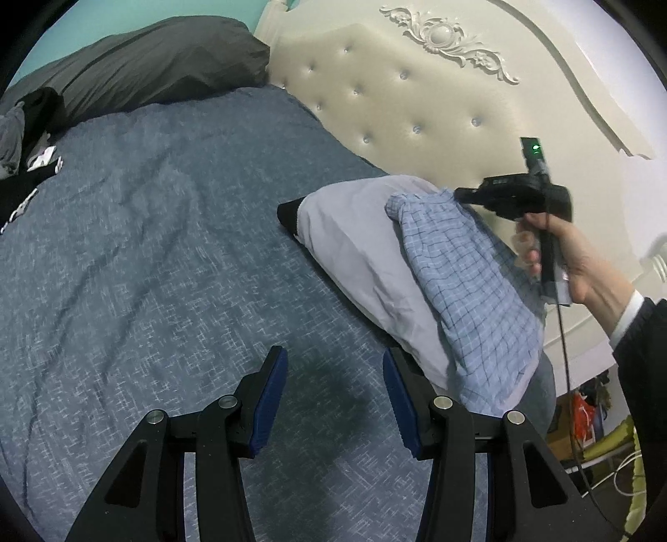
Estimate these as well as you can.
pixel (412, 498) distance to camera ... 20.3 centimeters
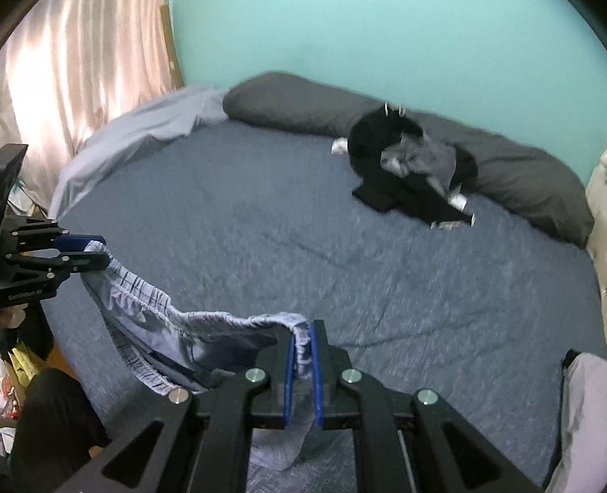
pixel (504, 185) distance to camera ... 66.0 centimeters
